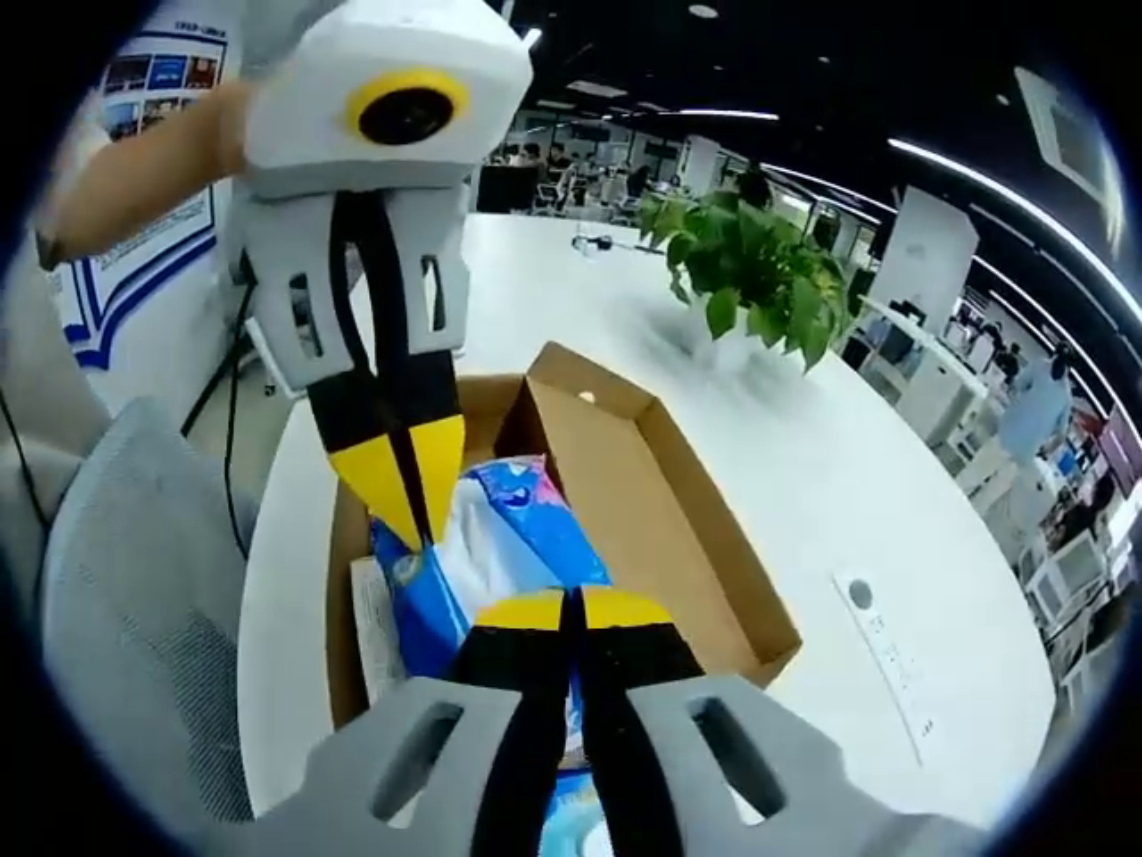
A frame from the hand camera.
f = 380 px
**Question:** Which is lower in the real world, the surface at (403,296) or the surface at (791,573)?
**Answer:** The surface at (791,573)

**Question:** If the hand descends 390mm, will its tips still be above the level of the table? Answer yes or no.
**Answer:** No

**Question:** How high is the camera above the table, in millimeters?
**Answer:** 284mm

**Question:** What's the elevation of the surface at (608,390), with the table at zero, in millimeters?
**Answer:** 67mm

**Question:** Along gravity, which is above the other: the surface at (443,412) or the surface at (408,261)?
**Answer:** The surface at (408,261)

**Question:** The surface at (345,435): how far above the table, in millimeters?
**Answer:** 205mm

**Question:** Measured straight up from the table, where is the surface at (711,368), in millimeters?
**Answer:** 0mm

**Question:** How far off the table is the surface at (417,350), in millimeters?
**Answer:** 220mm

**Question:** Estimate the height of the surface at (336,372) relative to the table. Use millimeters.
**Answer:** 222mm

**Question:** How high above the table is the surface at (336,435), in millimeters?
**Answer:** 206mm

